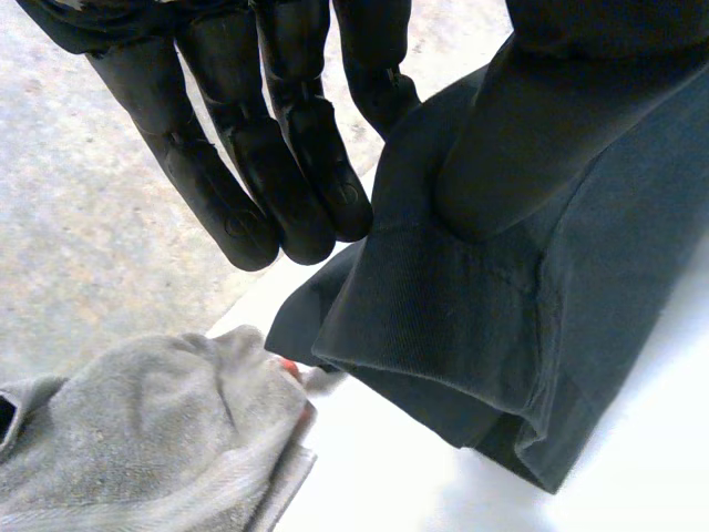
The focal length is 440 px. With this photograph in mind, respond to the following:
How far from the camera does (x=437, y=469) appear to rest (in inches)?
10.45

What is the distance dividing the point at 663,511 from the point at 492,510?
0.255ft

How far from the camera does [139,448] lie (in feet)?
1.106

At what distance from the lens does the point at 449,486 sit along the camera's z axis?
0.253 meters

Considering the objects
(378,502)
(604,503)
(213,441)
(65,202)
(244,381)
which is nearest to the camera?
(604,503)

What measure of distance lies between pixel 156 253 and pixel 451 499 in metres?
0.566

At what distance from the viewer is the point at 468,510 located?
0.238 m

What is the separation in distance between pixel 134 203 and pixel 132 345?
29.8 centimetres

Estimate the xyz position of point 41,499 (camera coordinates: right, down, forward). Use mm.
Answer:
(-210, 154, 289)

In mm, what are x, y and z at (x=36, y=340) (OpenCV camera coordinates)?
(-446, 99, 601)

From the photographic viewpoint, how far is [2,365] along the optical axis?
0.588m

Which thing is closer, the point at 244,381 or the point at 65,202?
the point at 244,381

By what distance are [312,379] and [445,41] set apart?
2.412 feet

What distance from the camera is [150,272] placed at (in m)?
0.657

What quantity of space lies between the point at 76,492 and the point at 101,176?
1.491ft

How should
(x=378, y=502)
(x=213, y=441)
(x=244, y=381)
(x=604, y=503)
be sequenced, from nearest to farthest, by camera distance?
(x=604, y=503) → (x=378, y=502) → (x=213, y=441) → (x=244, y=381)

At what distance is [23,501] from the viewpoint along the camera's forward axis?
0.933 feet

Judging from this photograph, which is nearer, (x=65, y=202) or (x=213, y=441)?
(x=213, y=441)

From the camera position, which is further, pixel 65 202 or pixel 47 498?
pixel 65 202

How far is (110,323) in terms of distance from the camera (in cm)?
64.1

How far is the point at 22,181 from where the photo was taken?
0.571m

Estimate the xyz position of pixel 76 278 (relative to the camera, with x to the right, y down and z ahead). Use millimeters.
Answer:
(-396, 13, 614)

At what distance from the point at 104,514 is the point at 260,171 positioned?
0.306 metres
